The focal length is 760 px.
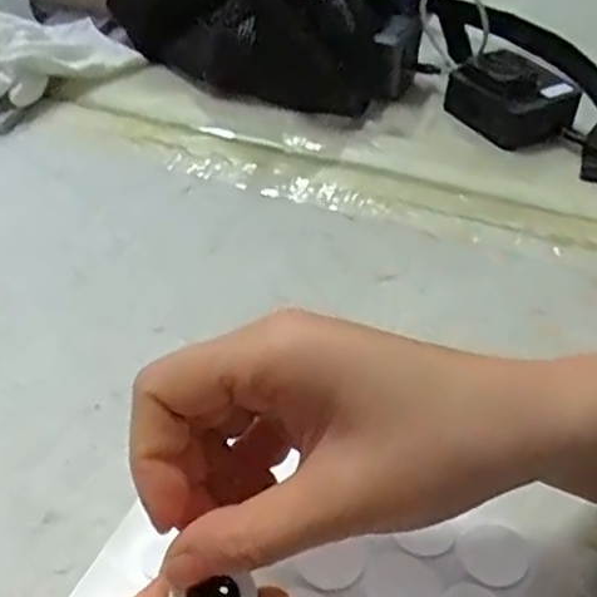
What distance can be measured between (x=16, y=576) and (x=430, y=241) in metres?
0.301

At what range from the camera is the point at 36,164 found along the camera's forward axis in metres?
0.532

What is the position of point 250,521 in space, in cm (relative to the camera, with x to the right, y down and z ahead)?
(-1.4, 6.5, 21.8)

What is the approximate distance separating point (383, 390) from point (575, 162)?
388 mm

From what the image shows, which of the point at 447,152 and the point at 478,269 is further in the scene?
the point at 447,152

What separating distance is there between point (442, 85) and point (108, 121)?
263 mm

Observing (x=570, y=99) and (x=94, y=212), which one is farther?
(x=570, y=99)

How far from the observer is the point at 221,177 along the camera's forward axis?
0.517 m

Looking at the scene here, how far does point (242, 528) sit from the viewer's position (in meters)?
0.218

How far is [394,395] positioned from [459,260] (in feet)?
0.888

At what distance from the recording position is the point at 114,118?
57.7 cm

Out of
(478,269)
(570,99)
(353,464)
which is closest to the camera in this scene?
(353,464)

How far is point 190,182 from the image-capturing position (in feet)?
1.694

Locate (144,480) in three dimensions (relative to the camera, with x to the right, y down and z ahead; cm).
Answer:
(-4.6, 5.4, 22.4)

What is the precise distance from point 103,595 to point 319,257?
265 millimetres

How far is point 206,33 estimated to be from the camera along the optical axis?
2.038ft

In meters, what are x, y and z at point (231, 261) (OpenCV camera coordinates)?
(-0.041, -0.023, 0.469)

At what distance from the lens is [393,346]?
22.6cm

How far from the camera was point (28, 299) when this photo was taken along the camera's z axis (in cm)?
43.5

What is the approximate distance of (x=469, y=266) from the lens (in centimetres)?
47.0

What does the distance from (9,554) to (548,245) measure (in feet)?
1.153

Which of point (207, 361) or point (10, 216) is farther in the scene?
point (10, 216)

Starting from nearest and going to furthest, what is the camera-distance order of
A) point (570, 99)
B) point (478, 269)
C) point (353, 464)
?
point (353, 464) → point (478, 269) → point (570, 99)
